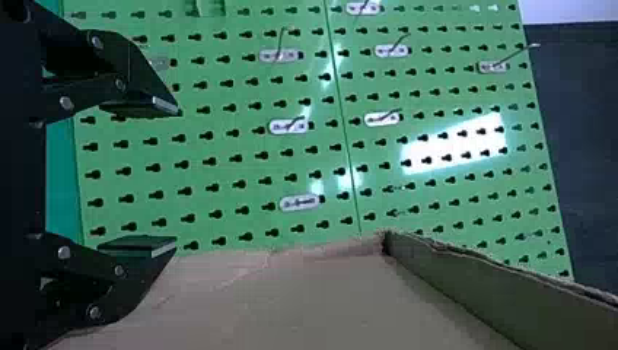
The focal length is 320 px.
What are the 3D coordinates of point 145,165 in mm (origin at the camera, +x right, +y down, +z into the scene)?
(-312, -22, 599)

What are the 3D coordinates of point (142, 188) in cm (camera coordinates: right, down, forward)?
(-31.5, 2.2, 59.4)

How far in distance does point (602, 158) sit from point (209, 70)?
2321 millimetres

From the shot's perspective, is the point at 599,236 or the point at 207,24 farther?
the point at 599,236

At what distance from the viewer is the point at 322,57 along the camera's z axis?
695mm

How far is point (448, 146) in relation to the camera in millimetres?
732

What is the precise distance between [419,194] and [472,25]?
457 millimetres

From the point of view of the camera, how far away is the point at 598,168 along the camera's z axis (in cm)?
185.5

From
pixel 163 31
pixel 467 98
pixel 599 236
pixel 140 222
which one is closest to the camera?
pixel 140 222

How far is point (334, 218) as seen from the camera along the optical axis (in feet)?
2.169

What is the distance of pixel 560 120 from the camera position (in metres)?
1.826

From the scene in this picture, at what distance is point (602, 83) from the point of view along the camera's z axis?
6.293 ft

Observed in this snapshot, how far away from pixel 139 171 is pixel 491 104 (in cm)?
80.9

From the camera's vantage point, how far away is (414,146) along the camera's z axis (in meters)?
0.715

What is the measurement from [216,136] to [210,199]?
0.412 ft

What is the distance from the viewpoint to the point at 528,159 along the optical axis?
30.39 inches

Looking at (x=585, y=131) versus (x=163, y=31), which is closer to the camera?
(x=163, y=31)

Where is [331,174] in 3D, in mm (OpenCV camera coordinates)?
(50, -6, 669)

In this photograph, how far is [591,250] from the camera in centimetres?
179.1

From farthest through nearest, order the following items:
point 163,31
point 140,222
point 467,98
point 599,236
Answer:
point 599,236, point 467,98, point 163,31, point 140,222

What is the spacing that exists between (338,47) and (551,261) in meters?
0.721

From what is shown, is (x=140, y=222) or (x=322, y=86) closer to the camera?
(x=140, y=222)

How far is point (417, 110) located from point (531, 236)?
16.28 inches
